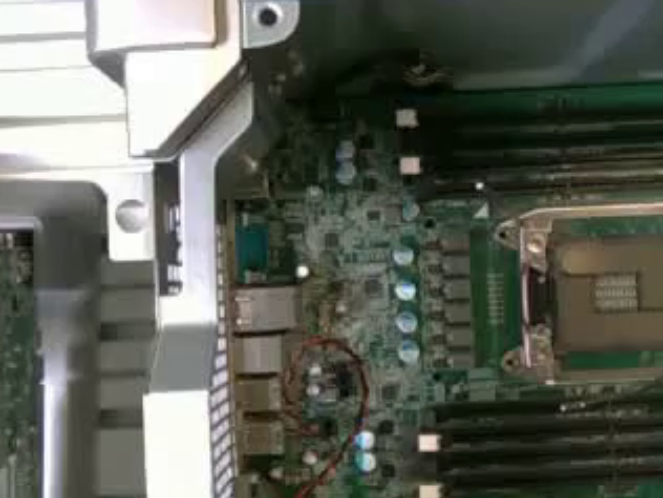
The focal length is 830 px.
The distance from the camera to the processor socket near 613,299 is 35.5 cm.
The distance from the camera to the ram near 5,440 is 31.4 cm.
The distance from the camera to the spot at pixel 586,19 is 27.1 cm.
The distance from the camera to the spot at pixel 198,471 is 20.8 cm.
